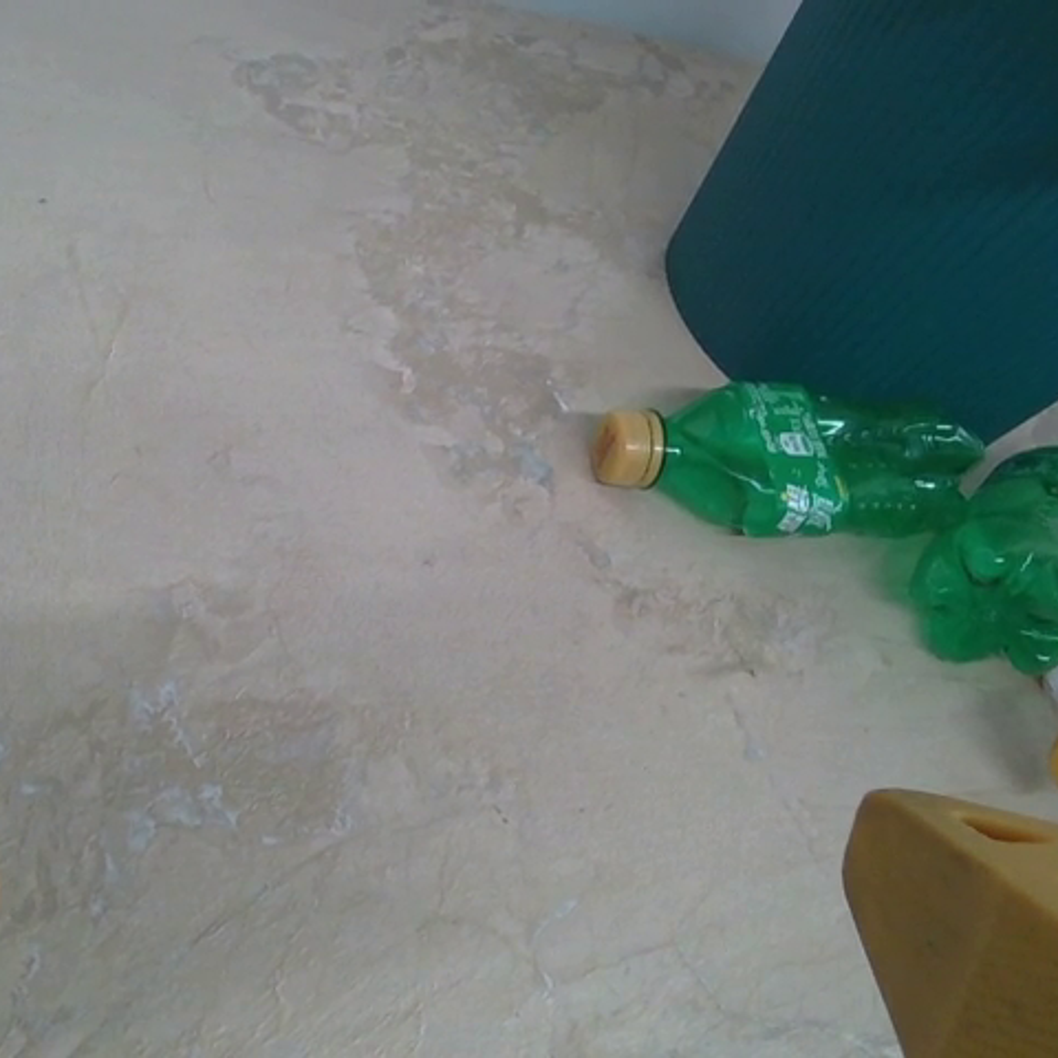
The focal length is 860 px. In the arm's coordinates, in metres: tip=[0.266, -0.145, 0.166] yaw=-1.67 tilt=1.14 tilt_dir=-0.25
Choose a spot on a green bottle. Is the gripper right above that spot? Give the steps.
Green bottle: at (799, 459)
Where the gripper would land: (217, 1023)
Gap right in the picture ≈ 0.195 m
Gap up in the picture ≈ 0.198 m
Picture right, in the arm's axes = (cos(yaw), sin(yaw)) = (cos(-1.67), sin(-1.67)) = (-0.099, -0.995)
Picture up, in the arm's axes = (-sin(yaw), cos(yaw)) = (0.995, -0.099)
Move = gap right · picture right + gap up · picture up = 0.195 · (-0.099, -0.995) + 0.198 · (0.995, -0.099) = (0.178, -0.214) m
Target = tip + move = (0.266, -0.145) + (0.178, -0.214) = (0.444, -0.359) m
Distance to move = √(0.178² + (-0.214)²) = 0.278 m
Lined up (within 0.02 m)? 0.278 ≥ 0.02, so no
